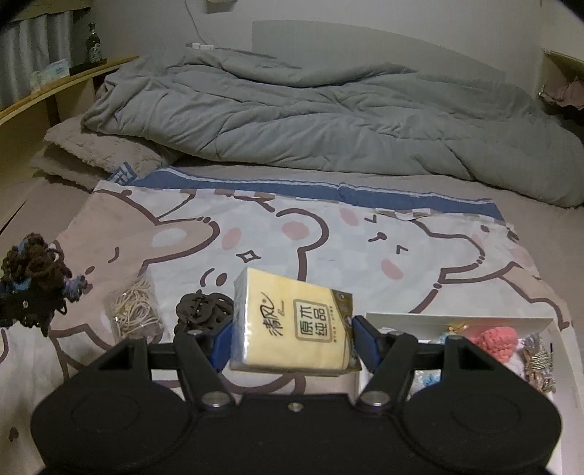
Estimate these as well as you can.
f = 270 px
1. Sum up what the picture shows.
A black gripper is holding a pale yellow and white package over a bed with a patterned sheet, a grey duvet and a white box of small items.
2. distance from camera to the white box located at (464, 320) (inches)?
11.1 inches
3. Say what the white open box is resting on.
The white open box is resting on the bed, on top of the patterned sheet.
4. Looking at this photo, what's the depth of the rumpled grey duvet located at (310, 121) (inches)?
25.4 inches
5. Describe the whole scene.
A black gripper holds a pale yellow and white package above a bed covered with a white, beige and brown patterned sheet. An open white box with assorted small items sits on the right, while a clear plastic packet and a dark object lie on the sheet to the left. A rumpled grey duvet is pushed up toward the headboard, and a dark, tangled-looking object is at the left edge.
